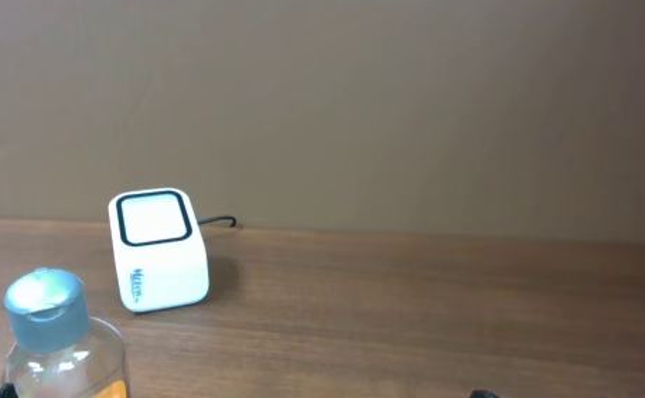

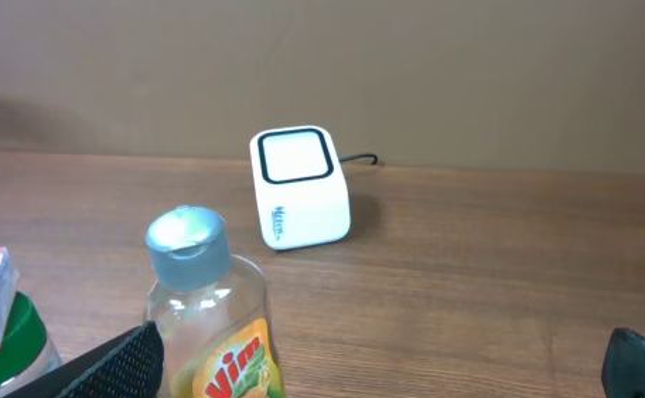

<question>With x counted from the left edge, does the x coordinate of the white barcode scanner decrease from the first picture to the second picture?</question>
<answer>No.</answer>
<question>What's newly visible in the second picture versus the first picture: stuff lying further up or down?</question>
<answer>Down.</answer>
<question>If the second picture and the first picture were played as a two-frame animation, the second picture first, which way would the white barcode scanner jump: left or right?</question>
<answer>Left.</answer>
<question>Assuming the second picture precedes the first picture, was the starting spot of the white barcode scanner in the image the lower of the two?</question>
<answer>No.</answer>
